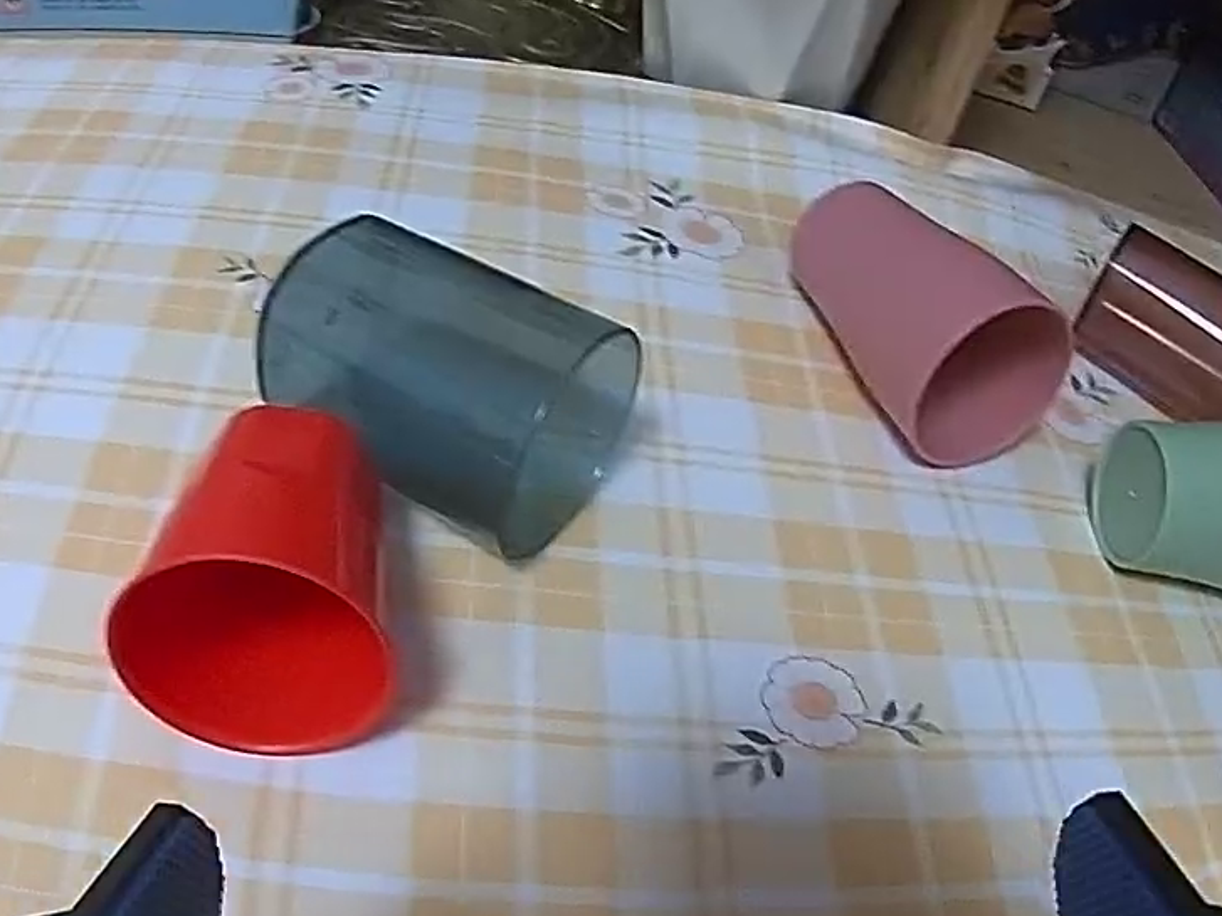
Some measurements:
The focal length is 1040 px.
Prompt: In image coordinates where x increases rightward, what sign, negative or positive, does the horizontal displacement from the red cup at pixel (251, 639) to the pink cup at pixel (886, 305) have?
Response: positive

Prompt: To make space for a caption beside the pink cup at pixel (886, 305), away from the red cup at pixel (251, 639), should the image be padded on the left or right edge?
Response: right

